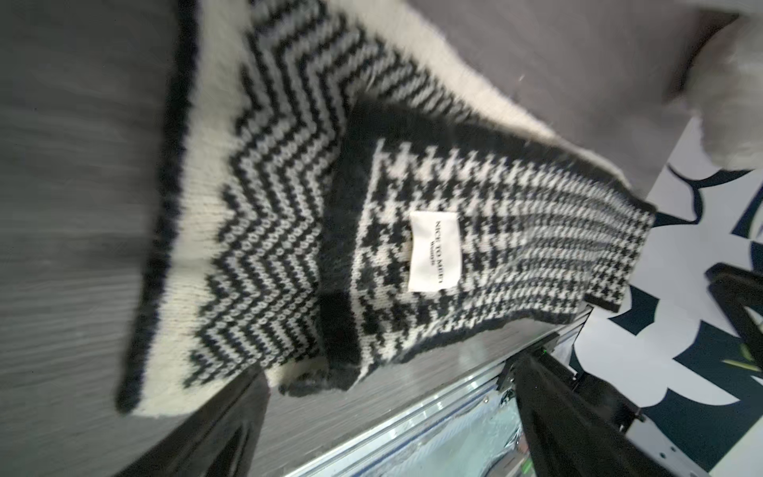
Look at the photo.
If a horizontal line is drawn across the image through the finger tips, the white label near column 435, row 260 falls above it.
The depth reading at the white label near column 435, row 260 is 7 in.
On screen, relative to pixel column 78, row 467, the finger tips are higher.
